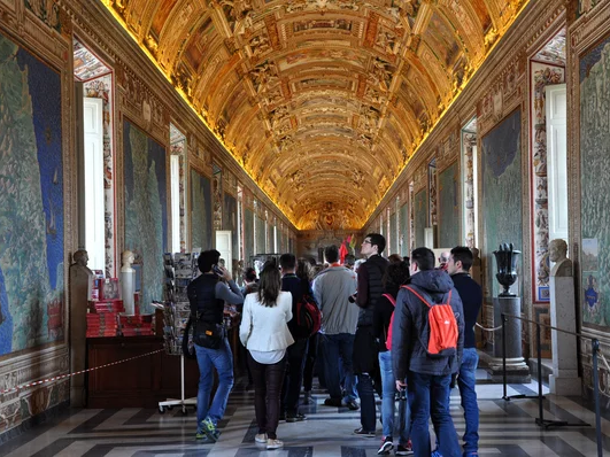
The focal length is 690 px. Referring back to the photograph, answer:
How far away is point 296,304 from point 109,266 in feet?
18.5

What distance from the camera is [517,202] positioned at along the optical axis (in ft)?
44.4

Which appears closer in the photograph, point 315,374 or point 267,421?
point 267,421

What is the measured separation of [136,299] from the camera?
13.1m

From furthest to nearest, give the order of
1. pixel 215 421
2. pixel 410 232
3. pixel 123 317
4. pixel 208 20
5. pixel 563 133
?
pixel 410 232
pixel 208 20
pixel 563 133
pixel 123 317
pixel 215 421

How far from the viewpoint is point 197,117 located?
1978 cm

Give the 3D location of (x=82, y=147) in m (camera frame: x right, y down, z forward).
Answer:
(-3.53, -1.28, 10.94)

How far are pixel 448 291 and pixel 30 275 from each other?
5716 millimetres

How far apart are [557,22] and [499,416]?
6.48 meters

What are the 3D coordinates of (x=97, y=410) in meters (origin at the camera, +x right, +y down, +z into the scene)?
(-2.94, 2.57, 9.76)

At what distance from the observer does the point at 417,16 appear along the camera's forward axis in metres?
18.0

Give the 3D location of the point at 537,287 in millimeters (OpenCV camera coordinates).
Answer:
(4333, 1105, 12710)

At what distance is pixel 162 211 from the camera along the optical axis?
53.2 ft

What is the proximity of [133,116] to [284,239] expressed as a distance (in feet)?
134

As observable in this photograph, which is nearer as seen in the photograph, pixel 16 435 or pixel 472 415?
pixel 472 415

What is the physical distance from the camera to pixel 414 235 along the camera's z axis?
29.1m

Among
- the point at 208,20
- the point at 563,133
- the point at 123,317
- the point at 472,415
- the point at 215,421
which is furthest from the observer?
the point at 208,20

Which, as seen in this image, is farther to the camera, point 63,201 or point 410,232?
point 410,232

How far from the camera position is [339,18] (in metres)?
20.5

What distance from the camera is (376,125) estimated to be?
102 ft

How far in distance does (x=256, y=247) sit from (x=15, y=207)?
2838 centimetres

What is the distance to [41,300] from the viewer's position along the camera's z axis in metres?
9.23

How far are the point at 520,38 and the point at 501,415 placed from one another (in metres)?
7.55
